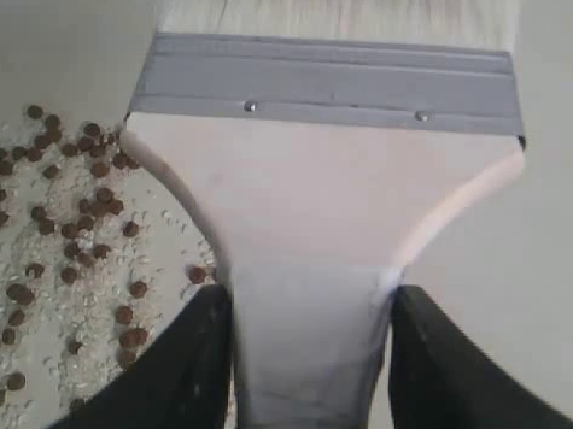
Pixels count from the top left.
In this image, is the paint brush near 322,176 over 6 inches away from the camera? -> no
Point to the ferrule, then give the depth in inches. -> 327,78, 4.7 inches
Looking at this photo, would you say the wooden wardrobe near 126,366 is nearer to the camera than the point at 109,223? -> There isn't a wooden wardrobe in this view.
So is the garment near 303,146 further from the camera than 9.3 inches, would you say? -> The camera can't see the garment from here.
